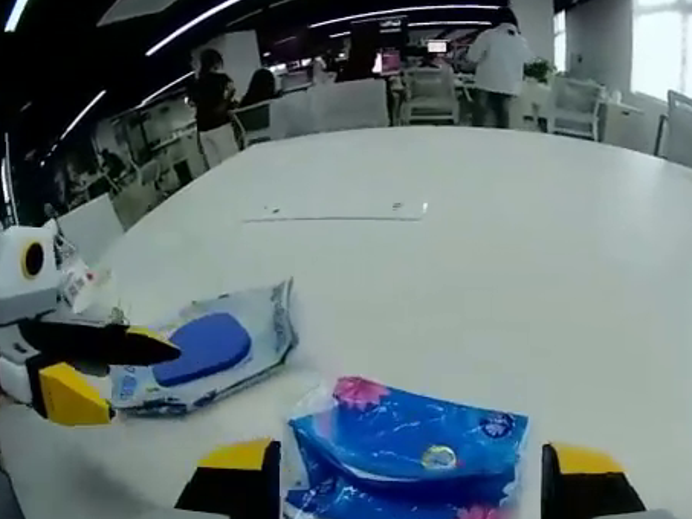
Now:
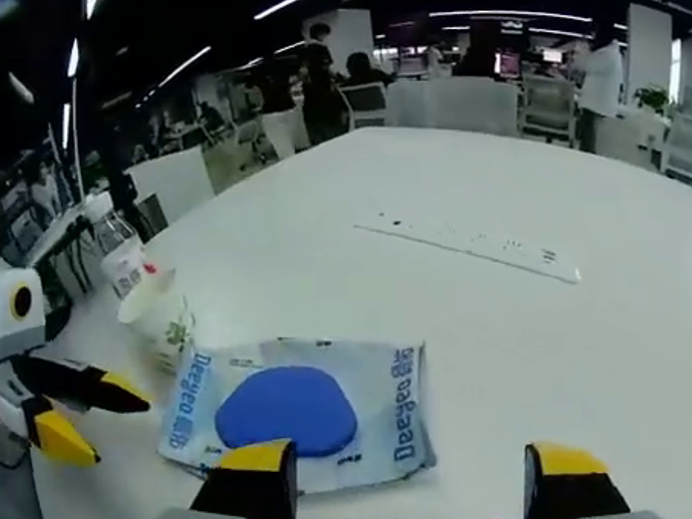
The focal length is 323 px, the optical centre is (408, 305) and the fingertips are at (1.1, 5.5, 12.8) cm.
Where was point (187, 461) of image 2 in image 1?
[133, 404]
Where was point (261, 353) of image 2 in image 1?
[181, 316]
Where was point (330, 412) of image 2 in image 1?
[230, 337]
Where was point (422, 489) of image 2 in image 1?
[304, 373]
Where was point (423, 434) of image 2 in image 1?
[290, 326]
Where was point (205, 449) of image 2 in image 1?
[147, 391]
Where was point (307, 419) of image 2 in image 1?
[215, 346]
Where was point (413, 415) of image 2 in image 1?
[283, 317]
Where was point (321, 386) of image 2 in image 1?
[223, 323]
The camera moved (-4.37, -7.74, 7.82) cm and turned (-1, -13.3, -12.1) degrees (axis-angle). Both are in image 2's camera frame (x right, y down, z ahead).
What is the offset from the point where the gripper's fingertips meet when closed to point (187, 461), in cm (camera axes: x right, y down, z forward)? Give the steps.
Same point in image 1: (133, 404)
Lens distortion: too large to triangulate
Estimated depth ≈ 17.6 cm
Right of the camera ≈ -16.3 cm
Down from the camera ≈ 11.5 cm
Offset = (right, down, depth) - fingertips = (-16.3, 11.5, 17.6) - (1.1, 5.5, 12.8) = (-17.4, 6.0, 4.8) cm
Is that point where the fingertips would close? no
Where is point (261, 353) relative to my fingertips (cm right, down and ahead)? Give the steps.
Same point in image 1: (181, 316)
Lens distortion: too large to triangulate
Estimated depth ≈ 25.1 cm
Right of the camera ≈ -12.3 cm
Down from the camera ≈ 4.0 cm
Offset = (right, down, depth) - fingertips = (-12.3, 4.0, 25.1) - (1.1, 5.5, 12.8) = (-13.4, -1.5, 12.3) cm
Is that point where the fingertips would close? no
